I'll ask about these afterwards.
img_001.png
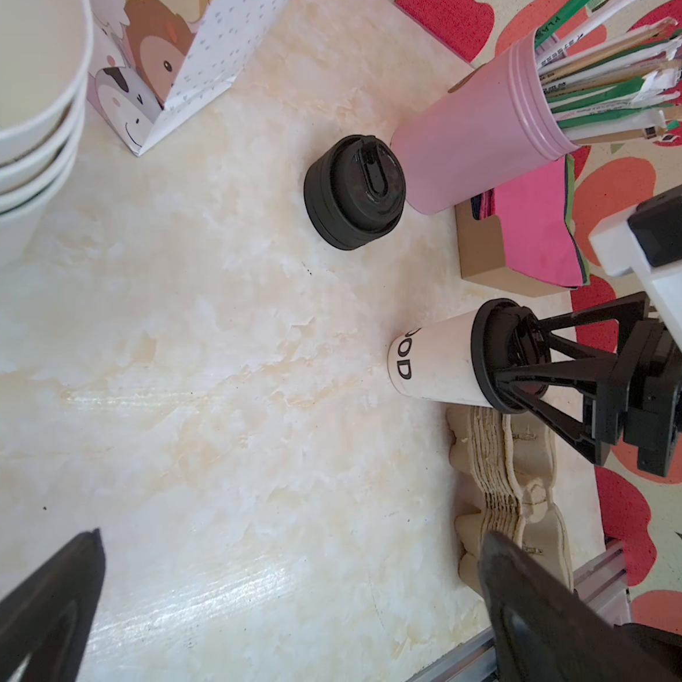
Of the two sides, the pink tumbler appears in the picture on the right.
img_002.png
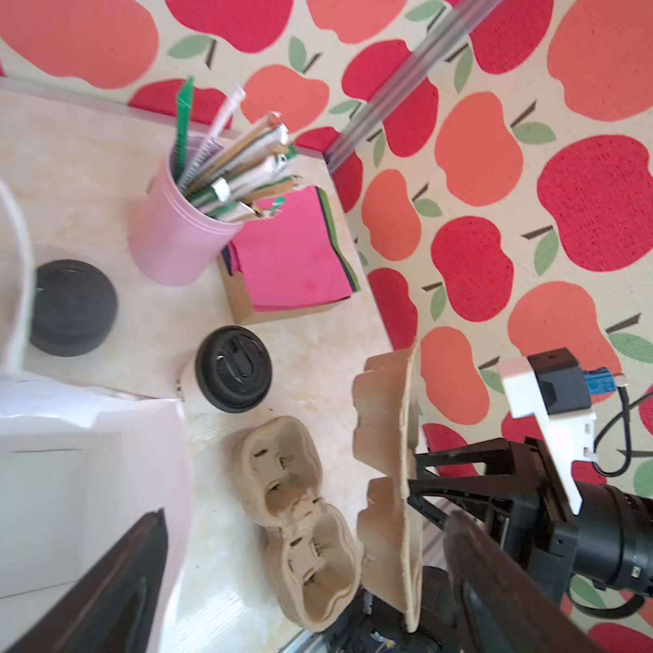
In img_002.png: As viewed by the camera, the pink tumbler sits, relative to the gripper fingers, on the left.
